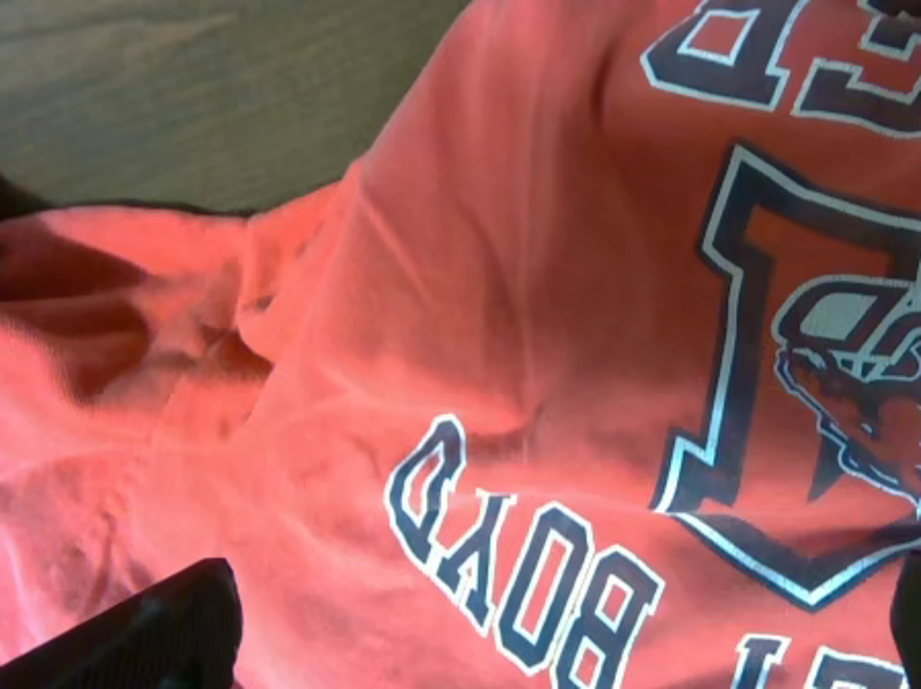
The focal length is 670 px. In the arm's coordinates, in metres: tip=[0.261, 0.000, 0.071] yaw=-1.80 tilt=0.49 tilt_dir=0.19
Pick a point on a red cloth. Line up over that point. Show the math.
Red cloth: at (751, 327)
Spot straight below the gripper: (625, 506)
Offset right in the image ≈ 0.032 m
Offset up in the image ≈ 0.045 m
Image right, in the arm's axes = (cos(yaw), sin(yaw)) = (cos(-1.80), sin(-1.80)) = (-0.227, -0.974)
Image up, in the arm's axes = (-sin(yaw), cos(yaw)) = (0.974, -0.227)
Move = offset right × image right + offset up × image up = 0.032 × (-0.227, -0.974) + 0.045 × (0.974, -0.227) = (0.037, -0.041) m
Target = tip + move = (0.261, 0.000) + (0.037, -0.041) = (0.298, -0.041) m
Distance to move = √(0.037² + (-0.041)²) = 0.055 m
Lined up before moving (within 0.02 m)? 0.055 ≥ 0.02, so no
